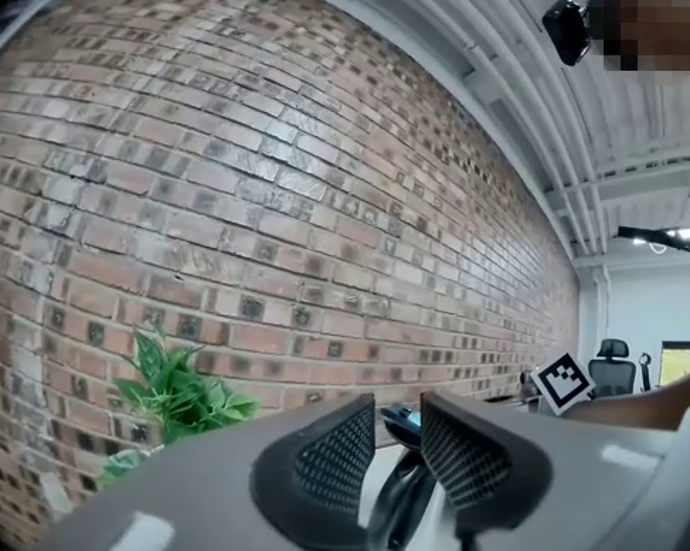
hey which is further back, the spot at (x=524, y=327) or the spot at (x=377, y=233)
the spot at (x=524, y=327)

At what distance from the camera does the spot at (x=369, y=182) appear?
approximately 59.2 centimetres

Estimate depth: the spot at (x=503, y=248).
approximately 91.6 centimetres

Distance from the spot at (x=503, y=248) to the spot at (x=271, y=259)?
approximately 108.0 centimetres

